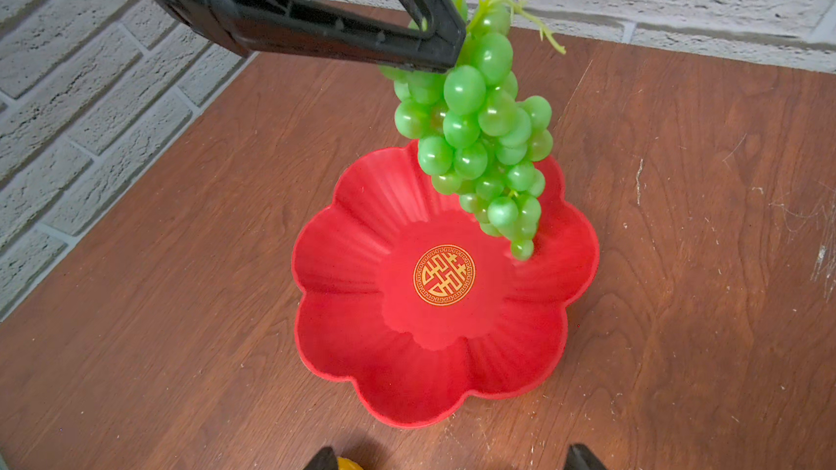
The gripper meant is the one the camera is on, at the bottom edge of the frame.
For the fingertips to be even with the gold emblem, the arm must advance 8.9 inches.
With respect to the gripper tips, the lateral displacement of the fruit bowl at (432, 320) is 0.6 inches to the left.
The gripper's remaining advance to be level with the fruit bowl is 7.5 inches.
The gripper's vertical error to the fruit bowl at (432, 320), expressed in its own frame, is 3.3 inches down.
